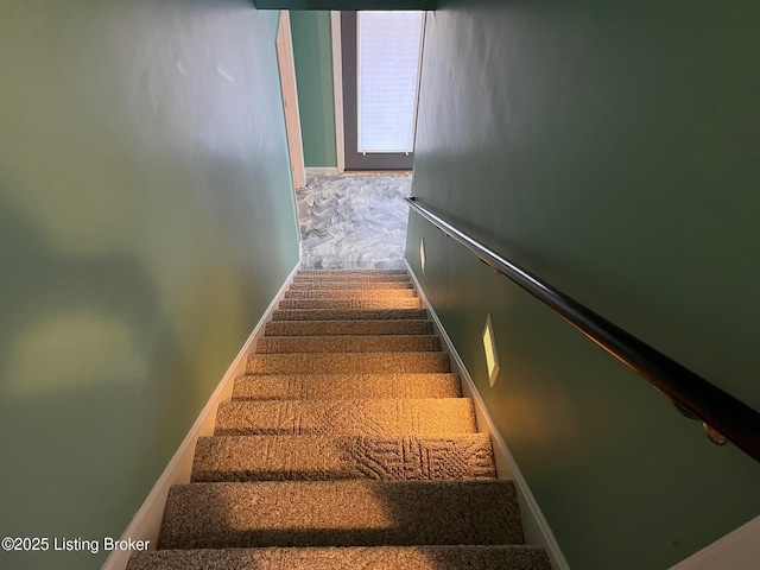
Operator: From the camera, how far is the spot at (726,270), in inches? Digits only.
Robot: 36.6
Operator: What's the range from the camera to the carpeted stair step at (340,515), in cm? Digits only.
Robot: 126.0
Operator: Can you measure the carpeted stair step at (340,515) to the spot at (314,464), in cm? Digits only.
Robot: 16.8
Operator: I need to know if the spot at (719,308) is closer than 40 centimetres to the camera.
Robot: no
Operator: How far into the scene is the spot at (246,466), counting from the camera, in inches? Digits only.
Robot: 54.9
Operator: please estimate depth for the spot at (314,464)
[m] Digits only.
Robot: 1.382
